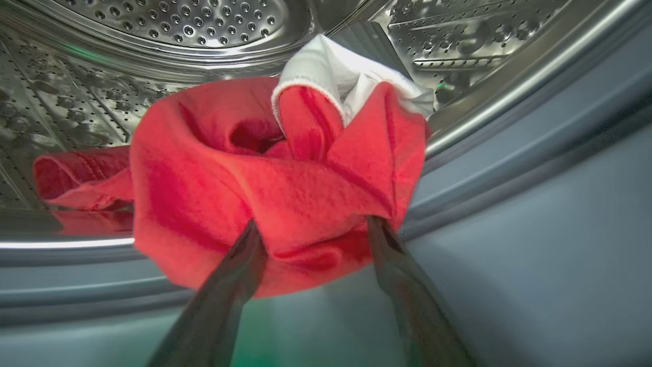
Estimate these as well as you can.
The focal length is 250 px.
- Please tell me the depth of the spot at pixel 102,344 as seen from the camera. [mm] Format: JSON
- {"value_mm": 114}
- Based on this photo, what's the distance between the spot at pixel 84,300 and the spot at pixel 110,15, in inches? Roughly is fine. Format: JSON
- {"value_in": 12}
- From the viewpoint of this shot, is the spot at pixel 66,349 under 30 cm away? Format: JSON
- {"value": true}
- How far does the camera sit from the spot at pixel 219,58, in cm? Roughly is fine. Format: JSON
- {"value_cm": 33}
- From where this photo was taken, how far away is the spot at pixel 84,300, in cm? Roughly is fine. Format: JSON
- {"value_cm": 12}
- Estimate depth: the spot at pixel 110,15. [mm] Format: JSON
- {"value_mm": 260}
